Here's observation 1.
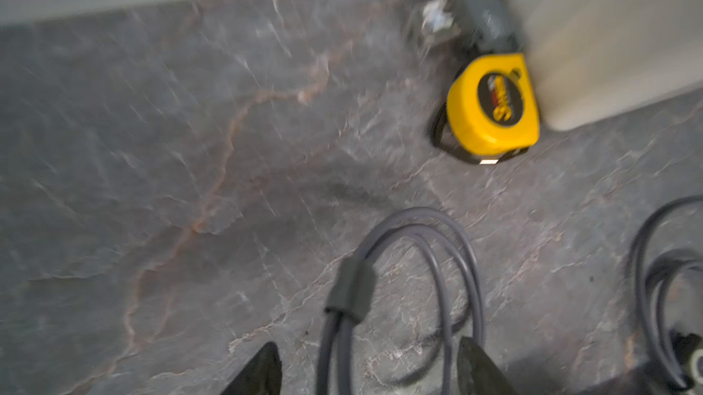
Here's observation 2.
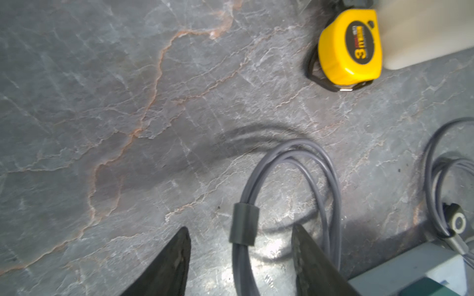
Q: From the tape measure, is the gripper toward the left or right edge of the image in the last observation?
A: left
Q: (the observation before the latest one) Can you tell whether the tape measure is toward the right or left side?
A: right
